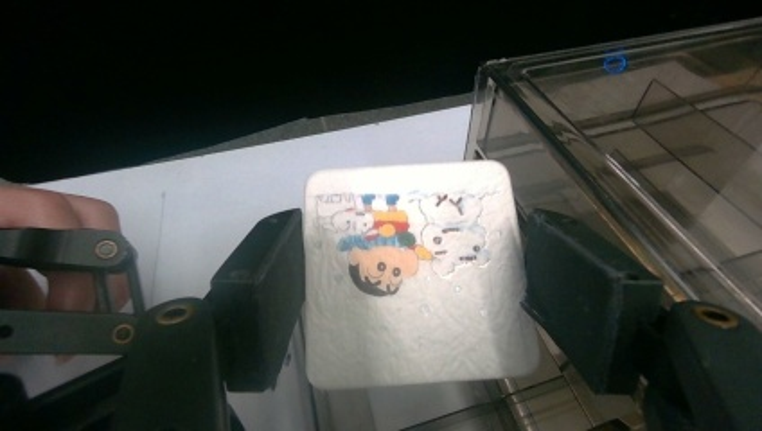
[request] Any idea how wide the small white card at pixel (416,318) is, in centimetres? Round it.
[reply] Approximately 5 centimetres
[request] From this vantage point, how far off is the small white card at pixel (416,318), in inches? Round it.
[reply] Approximately 3 inches
